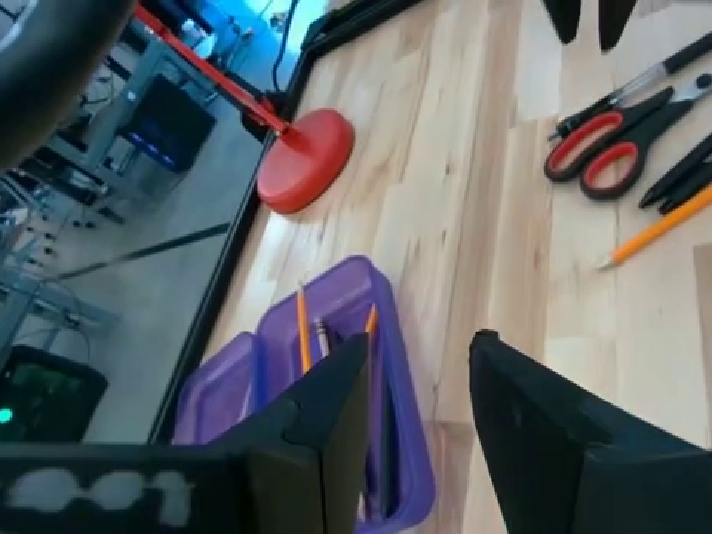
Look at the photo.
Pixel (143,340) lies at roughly 261 centimeters from the camera.
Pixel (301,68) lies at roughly 76 centimeters from the camera.
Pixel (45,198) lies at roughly 408 centimeters from the camera.
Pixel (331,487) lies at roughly 6 centimeters from the camera.
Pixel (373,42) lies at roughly 68 centimeters from the camera.
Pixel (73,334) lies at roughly 297 centimeters from the camera.
